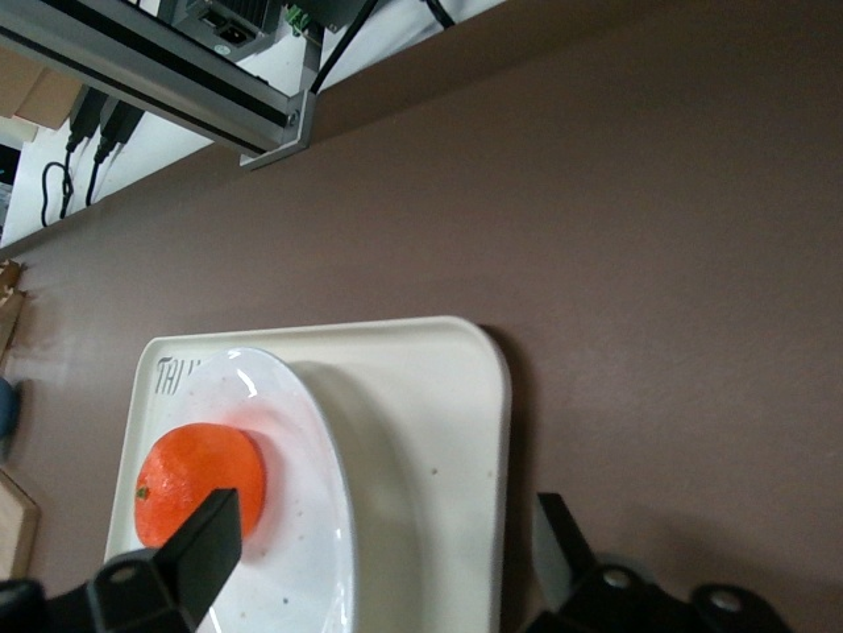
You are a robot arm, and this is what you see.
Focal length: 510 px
Q: how far do the fingers have to go forward to get to the white plate at (x=294, y=579)
A rough figure will do.
A: 10 cm
Q: What is the depth gap between the gripper fingertips and the orange, along the approach direction only? A rough figure will do.
A: 10 cm
Q: Estimate the straight-line distance from the gripper tips to the tray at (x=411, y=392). A rough figure will do.
A: 8 cm
Q: sideways offset the orange vs gripper
A rough figure will do.
A: left 11 cm
Q: Operator question: is the white plate at (x=294, y=579) to the gripper's left in this view?
A: yes
